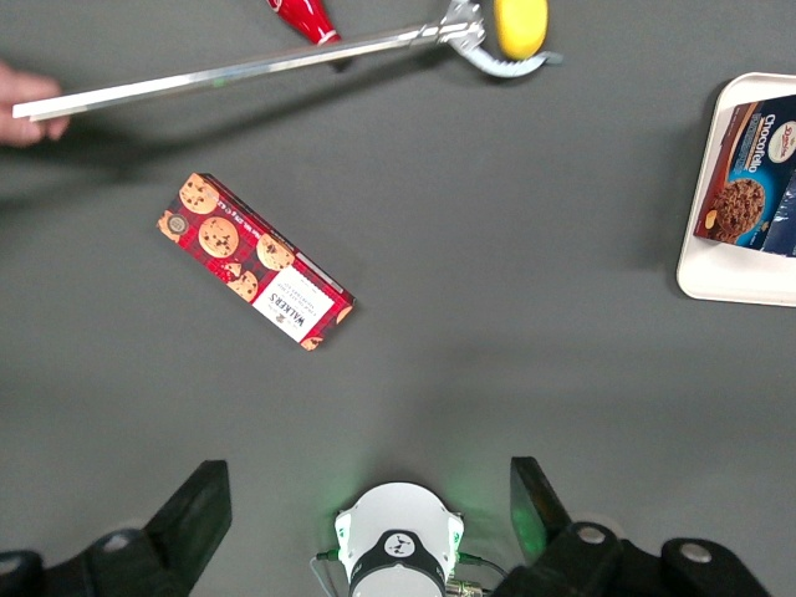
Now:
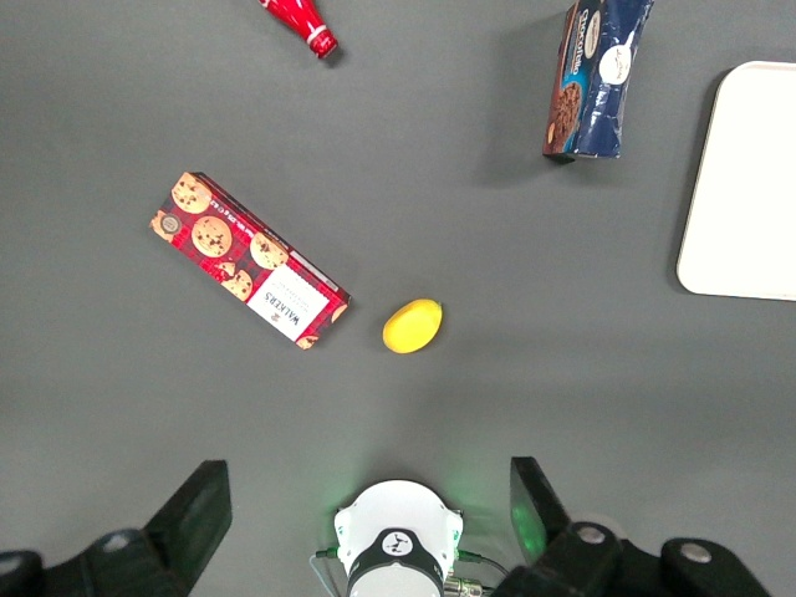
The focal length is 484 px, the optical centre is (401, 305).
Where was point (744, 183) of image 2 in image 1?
out of view
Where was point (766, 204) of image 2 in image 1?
out of view
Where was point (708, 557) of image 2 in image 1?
on the gripper
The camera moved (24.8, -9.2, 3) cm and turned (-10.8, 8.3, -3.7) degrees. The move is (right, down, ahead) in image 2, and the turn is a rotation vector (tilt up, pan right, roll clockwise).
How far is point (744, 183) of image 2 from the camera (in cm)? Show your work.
Match in image 1: out of view, so can't triangulate
Estimated depth: about 56.1 cm
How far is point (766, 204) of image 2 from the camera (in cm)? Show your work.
Match in image 1: out of view, so can't triangulate
Estimated depth: about 57.0 cm
